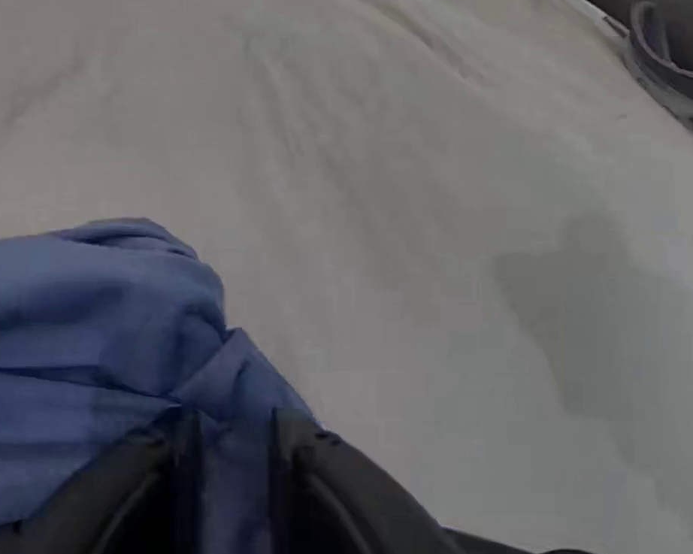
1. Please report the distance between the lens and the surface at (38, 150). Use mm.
I'd say 161 millimetres.
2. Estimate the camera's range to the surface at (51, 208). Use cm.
The surface at (51, 208) sits about 14.8 centimetres away.
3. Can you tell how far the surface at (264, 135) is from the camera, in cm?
Close to 20.0 centimetres.
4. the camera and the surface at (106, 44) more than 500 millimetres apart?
no
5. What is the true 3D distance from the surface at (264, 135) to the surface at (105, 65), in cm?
Roughly 11.4 centimetres.
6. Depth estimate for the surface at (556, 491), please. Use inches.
Roughly 5.7 inches from the viewpoint.
